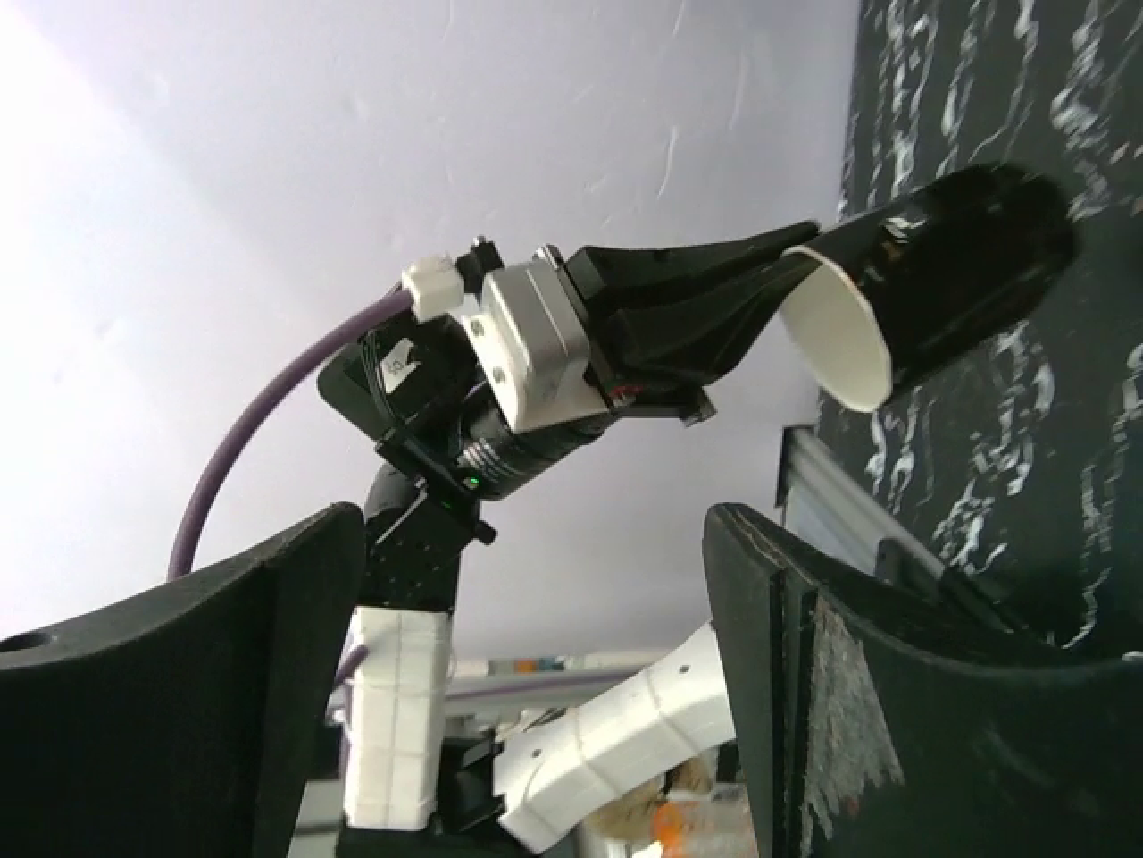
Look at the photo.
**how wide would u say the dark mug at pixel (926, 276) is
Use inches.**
Maybe 2.7 in.

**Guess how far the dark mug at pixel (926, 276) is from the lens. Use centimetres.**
Its depth is about 28.2 cm.

